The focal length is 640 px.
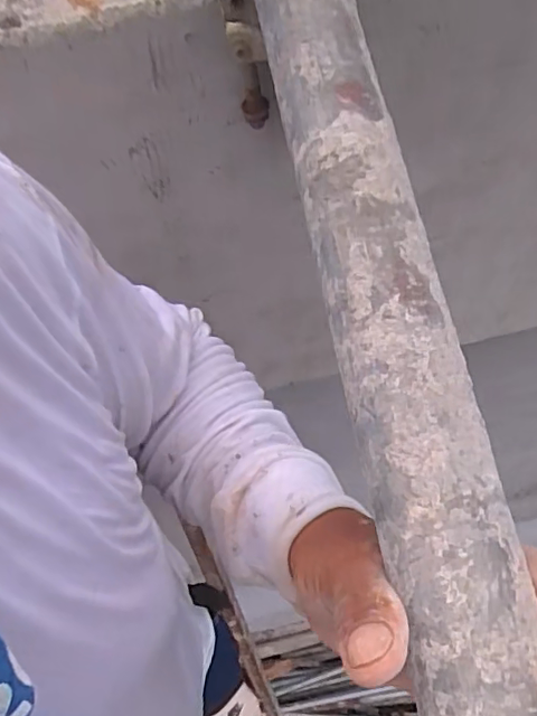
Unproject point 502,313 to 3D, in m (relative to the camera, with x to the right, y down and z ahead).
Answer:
(0.289, -0.051, 0.785)

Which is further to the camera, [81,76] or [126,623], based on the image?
[81,76]

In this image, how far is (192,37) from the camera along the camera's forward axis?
16.56 inches

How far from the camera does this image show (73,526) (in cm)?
25.3

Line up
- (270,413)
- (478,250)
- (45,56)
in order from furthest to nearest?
(478,250), (45,56), (270,413)

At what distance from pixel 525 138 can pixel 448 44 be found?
12.0 cm

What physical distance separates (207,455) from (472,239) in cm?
43.4

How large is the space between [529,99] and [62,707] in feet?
1.71

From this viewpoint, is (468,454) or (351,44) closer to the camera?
(468,454)

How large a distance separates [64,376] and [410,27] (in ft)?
1.15

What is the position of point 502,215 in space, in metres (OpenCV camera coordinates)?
(0.228, -0.134, 0.633)

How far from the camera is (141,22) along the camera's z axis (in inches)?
16.20

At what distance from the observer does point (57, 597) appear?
243 millimetres

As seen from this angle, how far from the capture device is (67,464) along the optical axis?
0.26m

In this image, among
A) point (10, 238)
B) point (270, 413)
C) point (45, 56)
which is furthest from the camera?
point (45, 56)

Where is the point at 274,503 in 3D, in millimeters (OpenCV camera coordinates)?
(3, 74, 311)

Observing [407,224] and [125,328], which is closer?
[407,224]

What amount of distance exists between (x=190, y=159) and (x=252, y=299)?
0.16 m

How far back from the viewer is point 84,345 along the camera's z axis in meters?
0.27

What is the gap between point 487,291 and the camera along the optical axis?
0.75 m

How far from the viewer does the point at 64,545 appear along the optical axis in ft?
0.81

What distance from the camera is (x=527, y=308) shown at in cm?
77.5

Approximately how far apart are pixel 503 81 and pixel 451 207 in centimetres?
13.7
